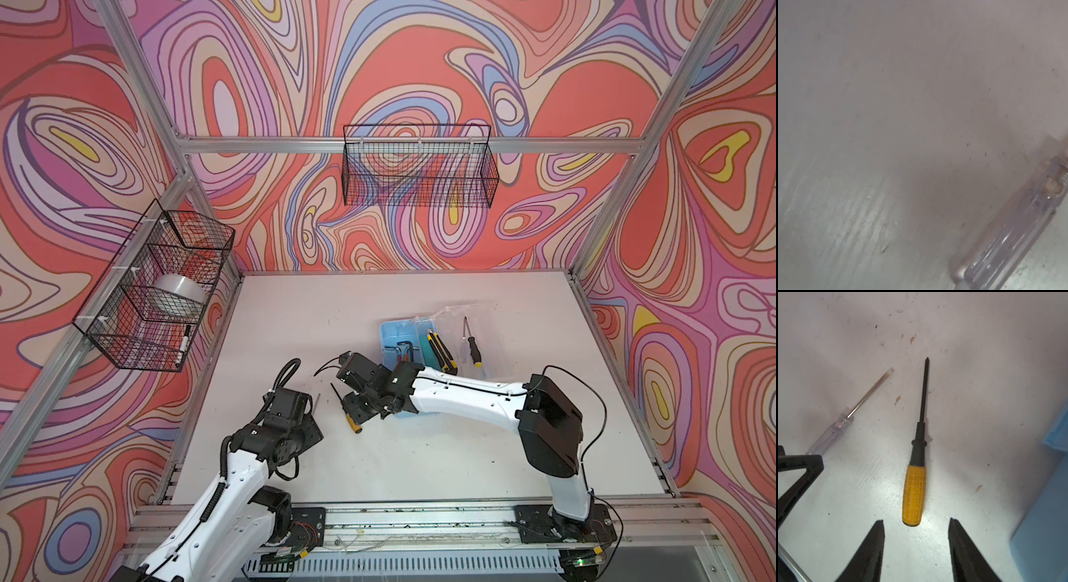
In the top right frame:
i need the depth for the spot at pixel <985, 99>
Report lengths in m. 0.116 metres.
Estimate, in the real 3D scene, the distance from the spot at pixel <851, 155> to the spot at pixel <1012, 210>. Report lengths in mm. It comes to 71 millimetres.
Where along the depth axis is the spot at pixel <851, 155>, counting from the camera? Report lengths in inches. Close to 4.9 inches.
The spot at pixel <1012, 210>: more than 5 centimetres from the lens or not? yes
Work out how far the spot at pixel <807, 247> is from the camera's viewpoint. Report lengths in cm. Depth: 12.8 centimetres.
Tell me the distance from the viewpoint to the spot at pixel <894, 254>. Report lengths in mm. 125 millimetres, roughly.
